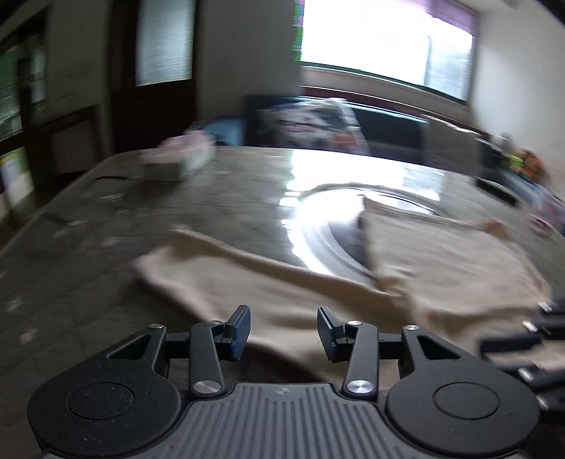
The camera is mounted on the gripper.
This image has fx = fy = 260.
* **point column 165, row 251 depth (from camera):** 0.243 m.
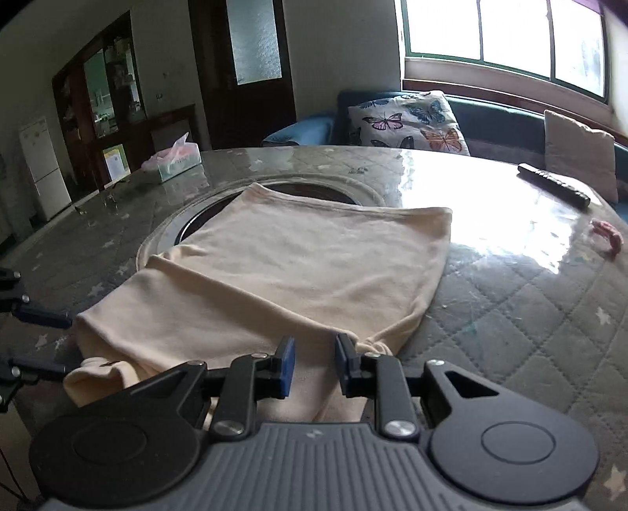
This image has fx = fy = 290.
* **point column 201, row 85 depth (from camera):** 2.020 m.
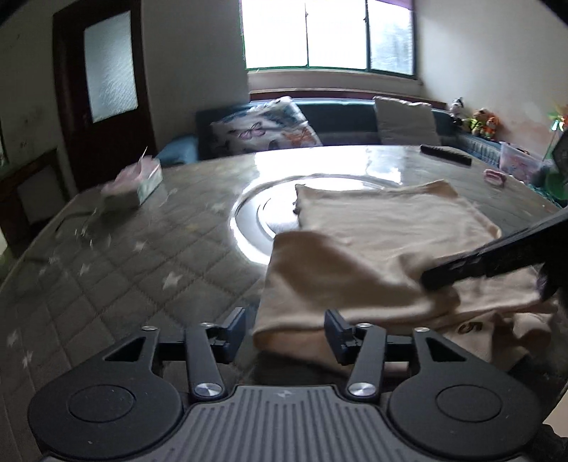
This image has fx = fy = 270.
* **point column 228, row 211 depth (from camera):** 0.383 m.
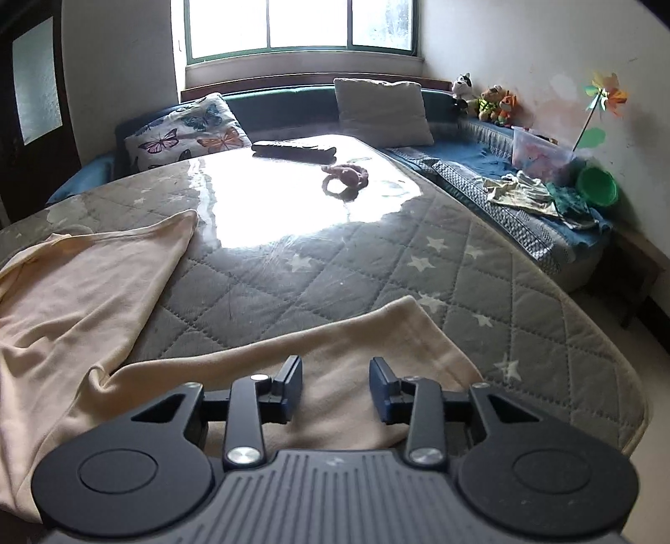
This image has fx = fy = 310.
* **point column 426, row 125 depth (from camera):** 1.753 m.
